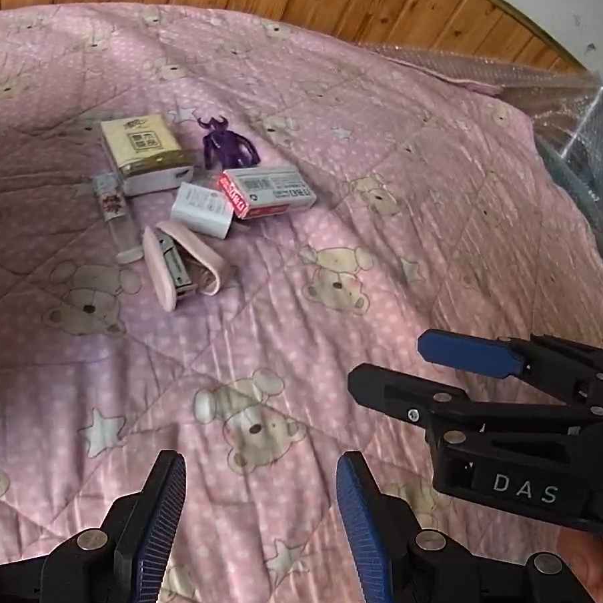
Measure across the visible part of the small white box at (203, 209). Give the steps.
Physical size ≈ 4.3 cm
Endpoints: (174, 199), (232, 220)
Size in pixels = √((232 - 174)² + (220 - 199)²) = 62 px
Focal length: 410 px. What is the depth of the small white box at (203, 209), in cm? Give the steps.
Distance = focal length × physical size / size in pixels = 410 × 4.3 / 62 = 28.4 cm
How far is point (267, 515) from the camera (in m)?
0.218
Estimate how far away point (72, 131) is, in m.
0.293
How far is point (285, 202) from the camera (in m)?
0.282
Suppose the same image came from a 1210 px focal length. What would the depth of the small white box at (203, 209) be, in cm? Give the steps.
Distance = focal length × physical size / size in pixels = 1210 × 4.3 / 62 = 83.9 cm
